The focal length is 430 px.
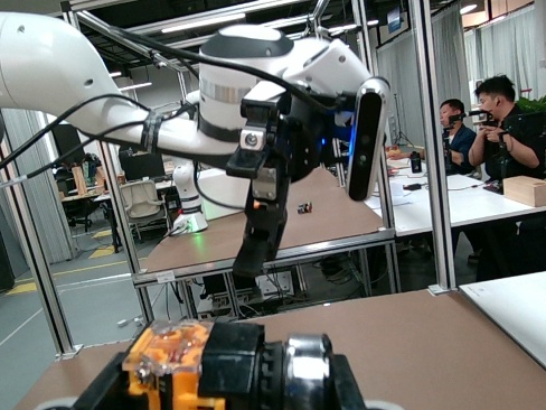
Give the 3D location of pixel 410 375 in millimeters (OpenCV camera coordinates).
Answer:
(288, 359, 904)

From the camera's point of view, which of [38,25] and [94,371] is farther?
[94,371]

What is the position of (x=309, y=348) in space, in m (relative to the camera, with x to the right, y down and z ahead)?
(0.012, 0.046, 0.139)

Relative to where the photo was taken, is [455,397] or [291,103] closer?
[291,103]

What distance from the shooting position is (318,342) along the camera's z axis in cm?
14.2

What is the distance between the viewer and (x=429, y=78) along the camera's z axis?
44.66 inches

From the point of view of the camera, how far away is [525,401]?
2.540 feet

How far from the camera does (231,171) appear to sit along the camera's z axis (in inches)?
14.75

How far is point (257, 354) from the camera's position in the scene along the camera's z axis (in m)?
0.138

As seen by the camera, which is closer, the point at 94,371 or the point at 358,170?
the point at 358,170

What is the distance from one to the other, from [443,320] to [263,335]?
3.499 feet

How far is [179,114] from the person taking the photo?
19.41 inches

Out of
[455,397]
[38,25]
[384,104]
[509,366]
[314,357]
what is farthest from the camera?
[509,366]

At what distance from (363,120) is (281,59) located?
0.097 metres

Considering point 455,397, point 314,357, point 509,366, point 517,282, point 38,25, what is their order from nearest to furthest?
point 314,357
point 38,25
point 455,397
point 509,366
point 517,282

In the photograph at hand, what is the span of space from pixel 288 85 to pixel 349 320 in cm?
93.3

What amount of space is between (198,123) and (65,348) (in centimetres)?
108.7

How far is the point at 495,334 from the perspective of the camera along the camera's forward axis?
3.275ft

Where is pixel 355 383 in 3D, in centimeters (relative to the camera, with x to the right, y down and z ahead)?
(2.5, 5.5, 13.2)

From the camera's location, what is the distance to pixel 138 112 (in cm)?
48.5

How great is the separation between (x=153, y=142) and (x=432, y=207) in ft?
3.105

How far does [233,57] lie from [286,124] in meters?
0.083

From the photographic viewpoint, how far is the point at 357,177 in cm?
37.6
